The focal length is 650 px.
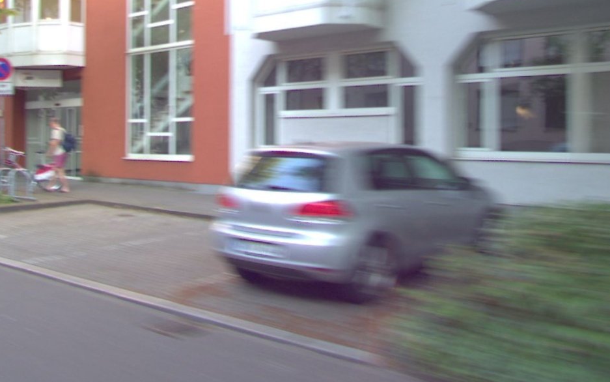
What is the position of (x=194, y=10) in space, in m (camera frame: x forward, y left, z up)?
(17.40, 3.04, 4.83)

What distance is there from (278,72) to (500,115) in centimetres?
493

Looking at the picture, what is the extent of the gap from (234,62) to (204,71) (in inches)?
51.7

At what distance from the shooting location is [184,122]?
16052 mm

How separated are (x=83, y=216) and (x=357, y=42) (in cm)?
624

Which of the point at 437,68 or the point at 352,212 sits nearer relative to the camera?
the point at 352,212

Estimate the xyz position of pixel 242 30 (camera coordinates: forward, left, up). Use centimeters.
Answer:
(1270, 124, 311)

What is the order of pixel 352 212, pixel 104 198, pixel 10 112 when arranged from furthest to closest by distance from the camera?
pixel 10 112, pixel 104 198, pixel 352 212

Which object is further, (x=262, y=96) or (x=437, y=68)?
(x=262, y=96)

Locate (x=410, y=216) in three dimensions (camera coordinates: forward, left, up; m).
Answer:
(6.48, -1.02, -0.23)

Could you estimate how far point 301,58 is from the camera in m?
13.6

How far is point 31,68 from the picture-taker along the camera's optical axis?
18.1m

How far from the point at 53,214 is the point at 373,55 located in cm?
740

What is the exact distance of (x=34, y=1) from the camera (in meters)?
17.9

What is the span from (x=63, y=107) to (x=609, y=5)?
15998mm

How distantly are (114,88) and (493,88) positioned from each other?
10716 millimetres

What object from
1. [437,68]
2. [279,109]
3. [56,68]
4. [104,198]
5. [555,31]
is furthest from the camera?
[56,68]

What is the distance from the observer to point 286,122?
13.9m

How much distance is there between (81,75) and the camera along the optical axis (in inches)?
731

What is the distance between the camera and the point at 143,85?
65.7 feet

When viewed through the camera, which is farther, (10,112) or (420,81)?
(10,112)

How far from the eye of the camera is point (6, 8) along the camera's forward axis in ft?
60.2

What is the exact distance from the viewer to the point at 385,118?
1240cm
